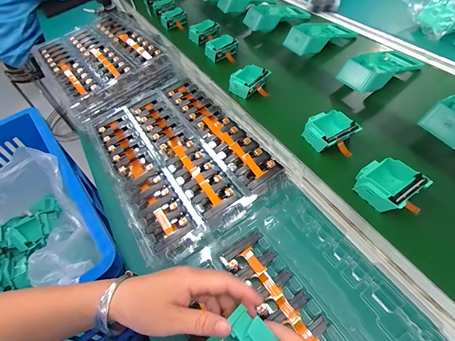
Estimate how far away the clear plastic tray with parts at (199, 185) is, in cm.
50.5
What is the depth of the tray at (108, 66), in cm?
66.9
